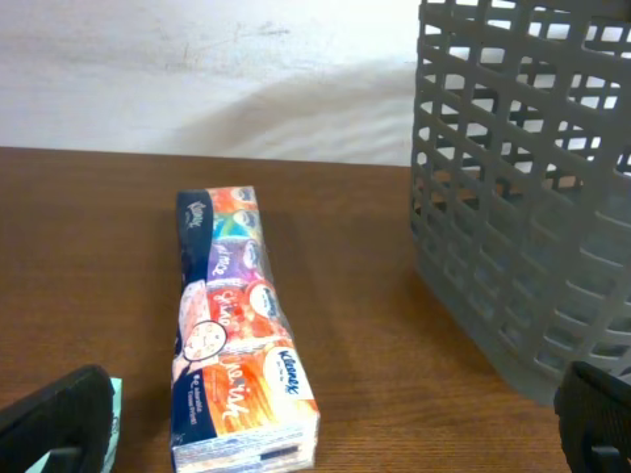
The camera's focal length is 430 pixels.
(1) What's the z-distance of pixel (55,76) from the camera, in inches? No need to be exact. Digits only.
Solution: 22
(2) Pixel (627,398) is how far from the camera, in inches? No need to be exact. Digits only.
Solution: 3
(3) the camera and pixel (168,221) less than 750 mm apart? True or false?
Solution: true
